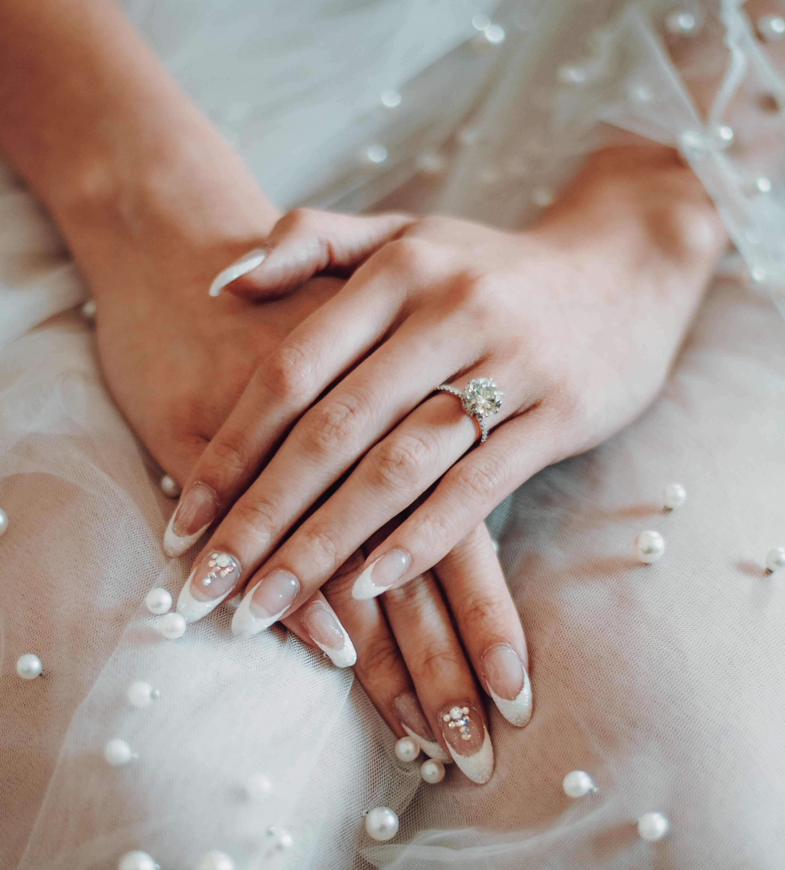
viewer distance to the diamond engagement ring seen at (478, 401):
267 mm.
